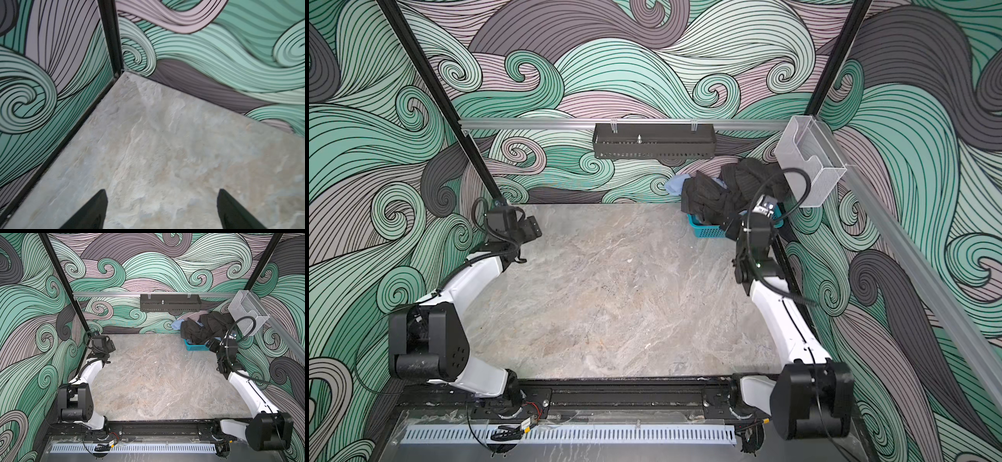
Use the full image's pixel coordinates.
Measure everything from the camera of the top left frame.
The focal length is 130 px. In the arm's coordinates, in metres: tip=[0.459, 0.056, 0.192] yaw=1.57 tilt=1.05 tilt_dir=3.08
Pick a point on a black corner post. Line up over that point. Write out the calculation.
Black corner post: at (111, 36)
Going straight down, the gripper lands at: (150, 206)
Error right in the image ≈ -0.128 m
Error up in the image ≈ 0.376 m
Image right, in the arm's axes = (cos(yaw), sin(yaw)) = (cos(1.57), sin(1.57)) = (0.001, 1.000)
Image up, in the arm's axes = (-sin(yaw), cos(yaw)) = (-1.000, 0.001)
Move = error right · image right + error up · image up = -0.128 · (0.001, 1.000) + 0.376 · (-1.000, 0.001) = (-0.376, -0.128) m
Goal = tip + move = (0.459, 0.056) + (-0.376, -0.128) = (0.083, -0.072) m
Distance to move = √((-0.376)² + (-0.128)²) = 0.397 m
Lined up to begin with (within 0.02 m)? 0.397 ≥ 0.02, so no
